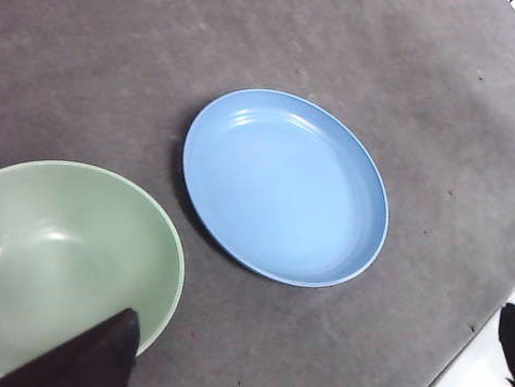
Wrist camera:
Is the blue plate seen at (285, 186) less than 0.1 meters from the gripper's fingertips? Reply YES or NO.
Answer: NO
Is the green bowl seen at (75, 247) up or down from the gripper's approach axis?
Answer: down
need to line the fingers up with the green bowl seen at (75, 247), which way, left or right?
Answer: left
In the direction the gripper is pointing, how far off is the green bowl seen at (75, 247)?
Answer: 0.201 meters
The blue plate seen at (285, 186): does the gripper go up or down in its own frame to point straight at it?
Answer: down
